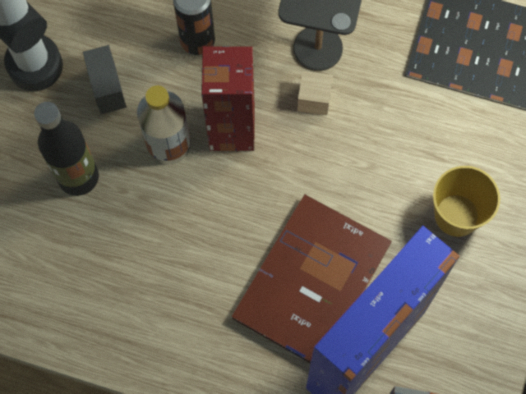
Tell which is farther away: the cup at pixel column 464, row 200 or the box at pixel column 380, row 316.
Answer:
cup
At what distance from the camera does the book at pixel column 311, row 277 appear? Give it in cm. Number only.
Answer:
147
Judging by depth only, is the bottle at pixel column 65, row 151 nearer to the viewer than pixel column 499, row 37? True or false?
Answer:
True.
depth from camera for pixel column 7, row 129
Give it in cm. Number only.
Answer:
157
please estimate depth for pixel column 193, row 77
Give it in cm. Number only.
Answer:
159
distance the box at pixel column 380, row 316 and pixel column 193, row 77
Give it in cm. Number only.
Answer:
57
